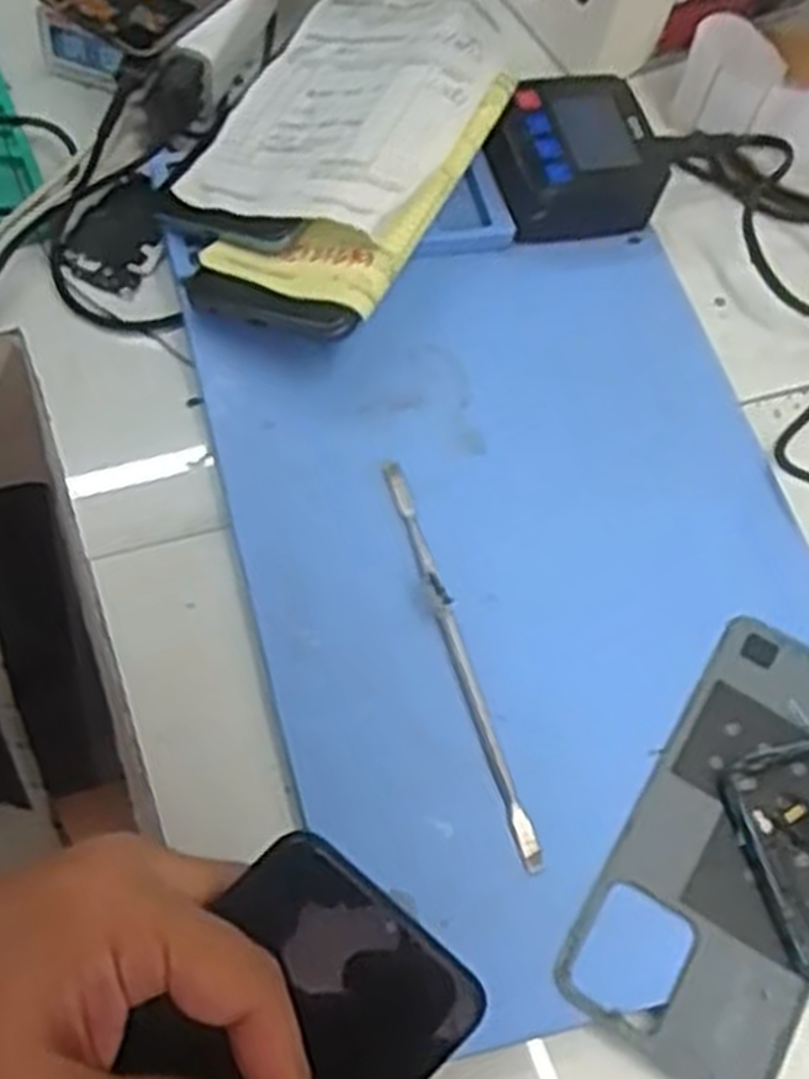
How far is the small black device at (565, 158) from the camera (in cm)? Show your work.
Opposite edges: (485, 158), (667, 160)
Actual span parallel to the image plane ~ 8.2 cm
Span in the image = sqrt((667 - 485)**2 + (160 - 158)**2) = 182 px
Focal length ~ 1160 px
Distance = focal length * actual span / span in the image = 1160 * 8.2 / 182 = 52.3 cm
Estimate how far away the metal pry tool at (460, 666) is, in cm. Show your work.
Opposite edges: (389, 462), (537, 873)
Actual span parallel to the image plane ~ 15.9 cm
Span in the image = sqrt((537 - 389)**2 + (873 - 462)**2) = 437 px
Distance = focal length * actual span / span in the image = 1160 * 15.9 / 437 = 42.2 cm
